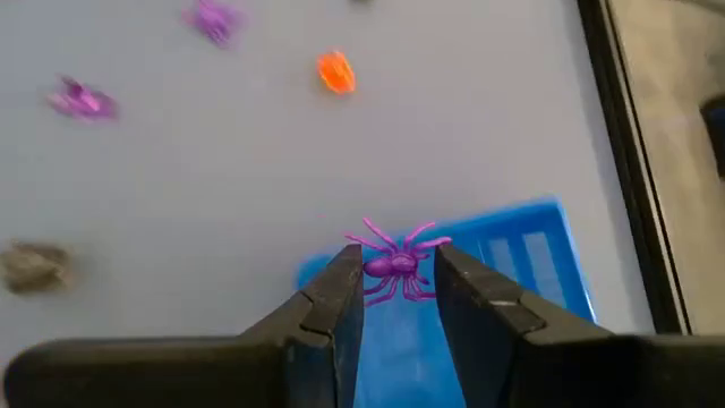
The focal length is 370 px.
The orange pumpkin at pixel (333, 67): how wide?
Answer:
0.7 in.
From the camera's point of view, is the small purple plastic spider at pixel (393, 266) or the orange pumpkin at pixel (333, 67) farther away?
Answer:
The orange pumpkin.
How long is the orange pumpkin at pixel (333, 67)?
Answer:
1.0 in.
